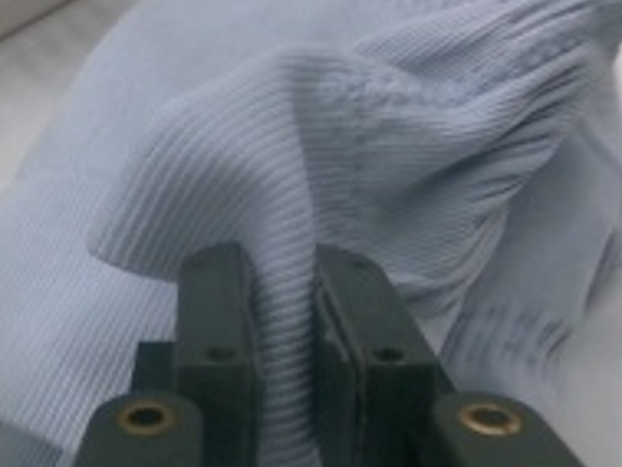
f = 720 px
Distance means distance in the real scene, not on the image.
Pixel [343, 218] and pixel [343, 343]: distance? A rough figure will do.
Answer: 5 cm
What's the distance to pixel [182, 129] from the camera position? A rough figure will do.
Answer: 10 cm
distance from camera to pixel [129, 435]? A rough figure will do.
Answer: 6 cm
